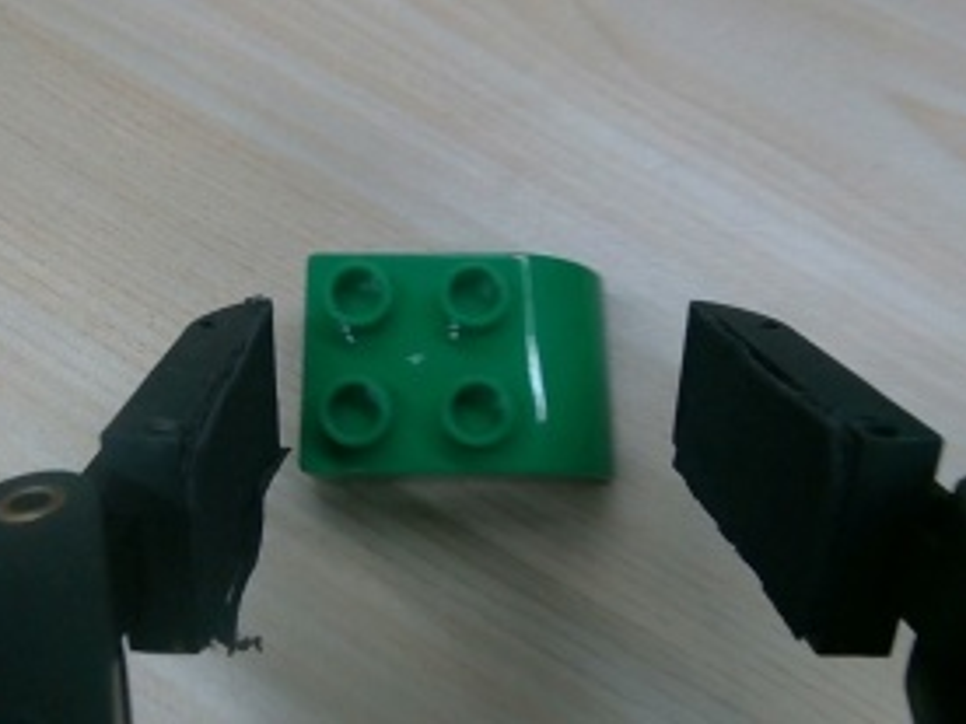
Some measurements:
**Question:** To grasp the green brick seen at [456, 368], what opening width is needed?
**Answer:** Roughly 3.2 cm

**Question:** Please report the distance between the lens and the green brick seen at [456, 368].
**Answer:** Roughly 11.2 cm

